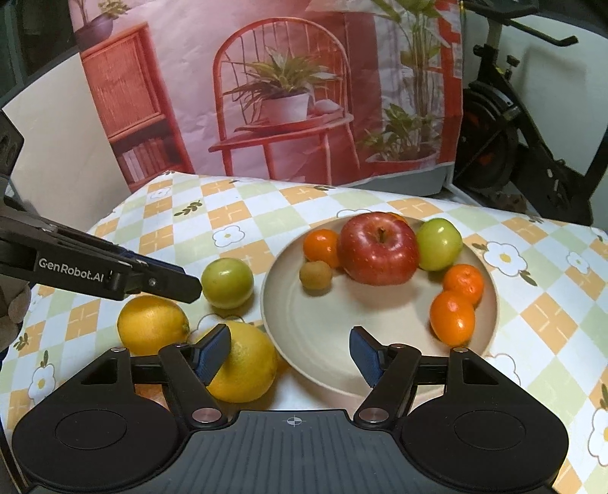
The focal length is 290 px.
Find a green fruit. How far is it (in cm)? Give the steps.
Pixel: (227, 280)
Edges: (227, 257), (227, 309)
Apparent size = 309 - 257 = 52 px
True size: about 4.5 cm
Distance = focal length * true size / apparent size = 290 * 4.5 / 52 = 25.1 cm
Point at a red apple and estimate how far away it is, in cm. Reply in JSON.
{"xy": [376, 244], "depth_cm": 20.9}
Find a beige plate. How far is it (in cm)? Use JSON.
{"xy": [309, 328], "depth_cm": 22.6}
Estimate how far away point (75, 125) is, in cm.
77.6
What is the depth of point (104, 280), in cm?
11.1
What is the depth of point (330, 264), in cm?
25.5
